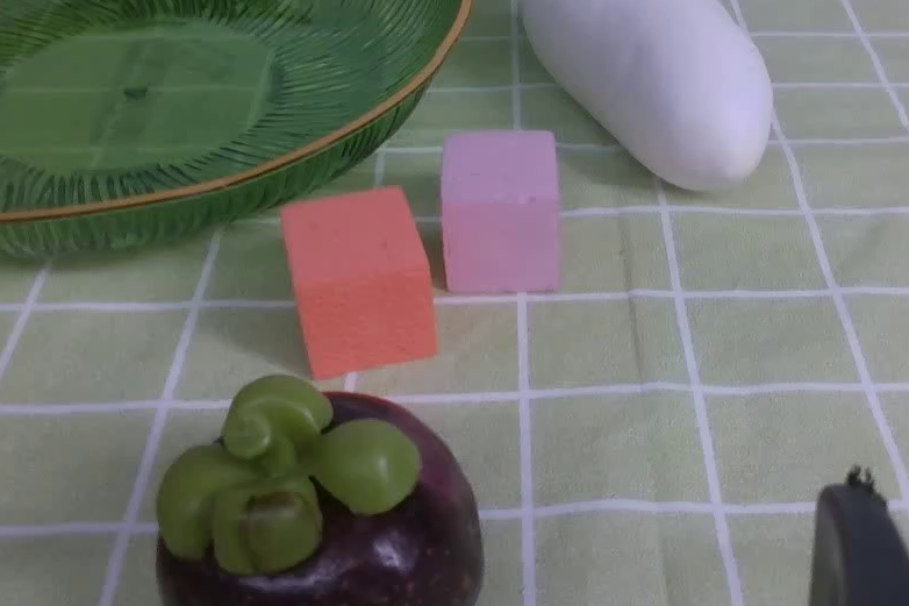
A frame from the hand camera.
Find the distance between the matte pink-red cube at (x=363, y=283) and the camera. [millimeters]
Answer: 273
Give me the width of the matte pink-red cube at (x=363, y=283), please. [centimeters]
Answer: 3.5
